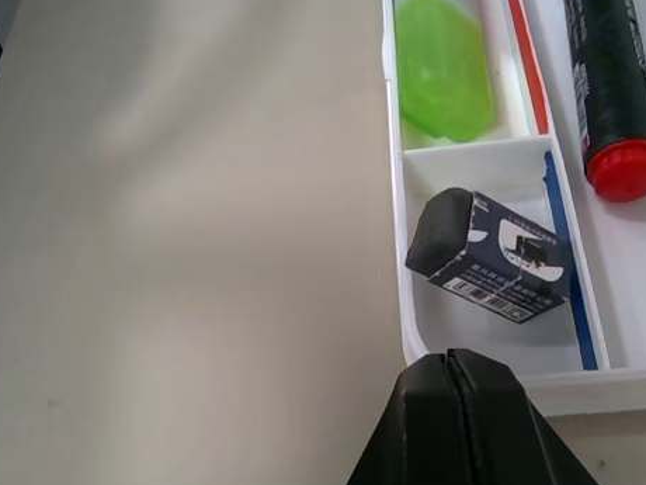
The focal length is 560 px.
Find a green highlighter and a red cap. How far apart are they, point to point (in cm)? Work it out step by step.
Green highlighter: pixel (443, 68), depth ≈ 13.3 cm
Red cap: pixel (627, 170), depth ≈ 12.1 cm
Gap across the image ≈ 4.8 cm
Depth gap = 13.3 - 12.1 = 1.2 cm
Straight-line distance = √(gap across the image² + depth gap²) = √(4.8² + 1.2²) = 4.9 cm
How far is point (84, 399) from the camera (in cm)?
13.2
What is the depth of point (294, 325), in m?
0.13
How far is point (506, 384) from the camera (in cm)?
8.2
